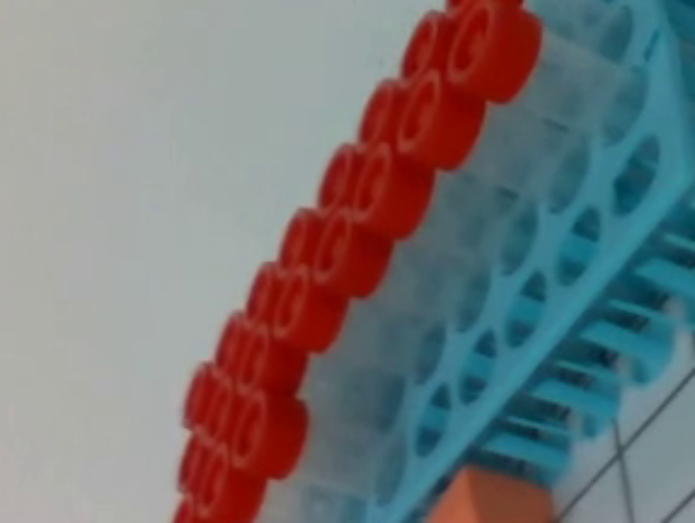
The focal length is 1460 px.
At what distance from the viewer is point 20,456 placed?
36.21 inches

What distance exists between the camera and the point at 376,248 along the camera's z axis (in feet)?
1.528

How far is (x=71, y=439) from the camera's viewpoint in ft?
2.977

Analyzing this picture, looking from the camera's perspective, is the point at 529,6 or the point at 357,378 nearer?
the point at 529,6

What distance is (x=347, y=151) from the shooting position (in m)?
0.493

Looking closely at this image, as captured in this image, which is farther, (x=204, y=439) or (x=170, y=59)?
(x=170, y=59)

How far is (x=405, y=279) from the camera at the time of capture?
0.478 metres

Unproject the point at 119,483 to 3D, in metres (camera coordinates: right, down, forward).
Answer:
(-0.141, 0.139, 0.940)

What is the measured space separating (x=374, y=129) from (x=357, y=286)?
2.04 inches

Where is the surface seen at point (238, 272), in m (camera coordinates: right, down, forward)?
(-0.059, 0.006, 0.802)

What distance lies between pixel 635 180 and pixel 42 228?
0.429 m

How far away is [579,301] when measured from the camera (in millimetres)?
421

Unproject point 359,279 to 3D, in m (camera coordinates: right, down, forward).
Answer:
(0.004, 0.006, 0.471)

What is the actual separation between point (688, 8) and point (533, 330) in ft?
0.386

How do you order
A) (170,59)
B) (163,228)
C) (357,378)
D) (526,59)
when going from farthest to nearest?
(163,228) > (170,59) > (357,378) > (526,59)

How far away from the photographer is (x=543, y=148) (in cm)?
44.1

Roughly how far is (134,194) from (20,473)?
0.834 feet

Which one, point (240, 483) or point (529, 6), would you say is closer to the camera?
point (529, 6)

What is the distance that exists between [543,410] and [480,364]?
0.026m

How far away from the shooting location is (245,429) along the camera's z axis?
507mm

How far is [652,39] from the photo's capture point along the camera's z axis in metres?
0.426

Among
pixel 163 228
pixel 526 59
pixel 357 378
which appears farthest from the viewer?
pixel 163 228

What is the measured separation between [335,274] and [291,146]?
272 mm
